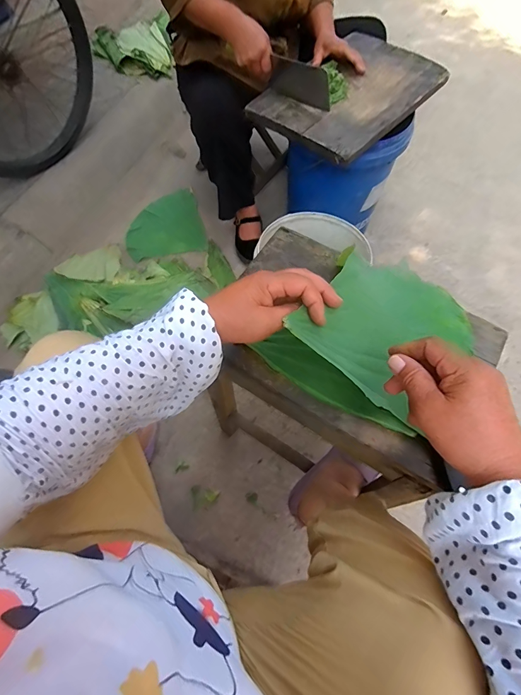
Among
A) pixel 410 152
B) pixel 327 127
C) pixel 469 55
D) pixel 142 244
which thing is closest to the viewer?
pixel 327 127

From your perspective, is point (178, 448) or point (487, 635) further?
point (178, 448)

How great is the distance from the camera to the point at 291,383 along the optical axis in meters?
0.452

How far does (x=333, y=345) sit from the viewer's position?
0.399 metres

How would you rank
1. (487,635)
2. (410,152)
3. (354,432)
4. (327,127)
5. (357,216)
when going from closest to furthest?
(487,635) < (354,432) < (327,127) < (357,216) < (410,152)

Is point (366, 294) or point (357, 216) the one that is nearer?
point (366, 294)

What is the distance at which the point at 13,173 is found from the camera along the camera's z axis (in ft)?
3.954

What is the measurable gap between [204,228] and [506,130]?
1457 millimetres

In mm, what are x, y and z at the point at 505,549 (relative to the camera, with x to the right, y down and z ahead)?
(159, 131, 233)

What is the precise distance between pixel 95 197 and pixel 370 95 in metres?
0.928

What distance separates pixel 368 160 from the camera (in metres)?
0.856

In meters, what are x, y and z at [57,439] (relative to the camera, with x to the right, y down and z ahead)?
(-0.174, 0.079, 0.307)

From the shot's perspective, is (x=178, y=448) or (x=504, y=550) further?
(x=178, y=448)

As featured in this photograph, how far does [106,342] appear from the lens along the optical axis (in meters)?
0.340

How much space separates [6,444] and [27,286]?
1.014 meters

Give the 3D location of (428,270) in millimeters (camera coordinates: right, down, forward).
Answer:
(557, -254, 1187)

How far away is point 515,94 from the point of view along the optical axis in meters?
1.703

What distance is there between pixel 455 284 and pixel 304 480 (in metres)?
0.866

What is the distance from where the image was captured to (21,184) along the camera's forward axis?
1222mm

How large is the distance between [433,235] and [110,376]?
4.051 feet

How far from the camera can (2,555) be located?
0.268m

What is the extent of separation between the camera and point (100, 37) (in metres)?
1.528

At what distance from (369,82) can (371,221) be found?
1.383ft
